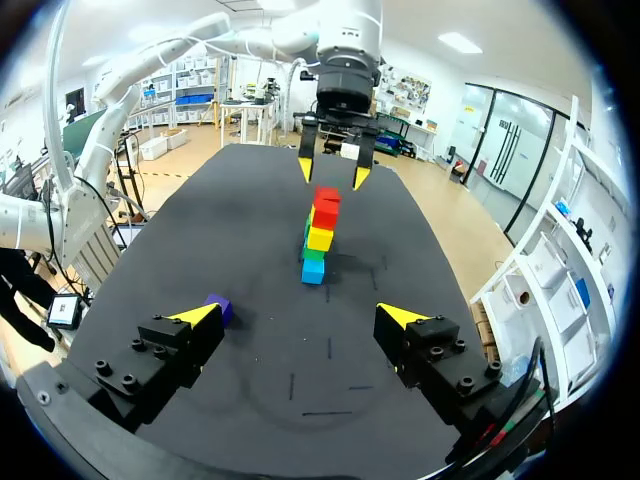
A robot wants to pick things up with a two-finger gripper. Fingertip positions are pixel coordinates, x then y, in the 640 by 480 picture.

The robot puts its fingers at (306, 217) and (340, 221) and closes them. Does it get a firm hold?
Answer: Yes

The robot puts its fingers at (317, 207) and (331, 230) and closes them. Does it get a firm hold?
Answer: No

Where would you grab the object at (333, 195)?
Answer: [[304, 214], [342, 221]]

